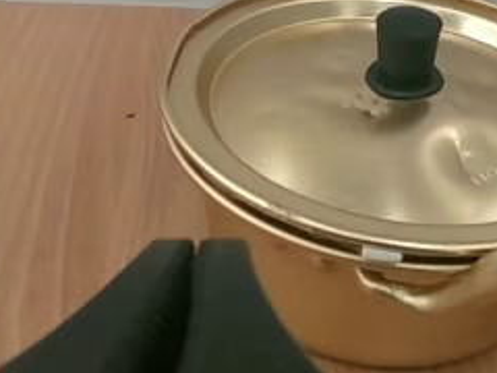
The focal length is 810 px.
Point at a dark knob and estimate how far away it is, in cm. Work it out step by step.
Location: (402, 73)
Edges: (403, 7), (403, 98)
Size in the image = 98 - 7 = 91 px
True size: about 3.1 cm
Distance = focal length * true size / size in the image = 810 * 3.1 / 91 = 27.6 cm
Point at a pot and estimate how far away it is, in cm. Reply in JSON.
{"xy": [417, 156], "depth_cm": 25.5}
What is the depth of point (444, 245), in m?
0.216
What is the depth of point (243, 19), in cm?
32.5
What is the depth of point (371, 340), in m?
0.258
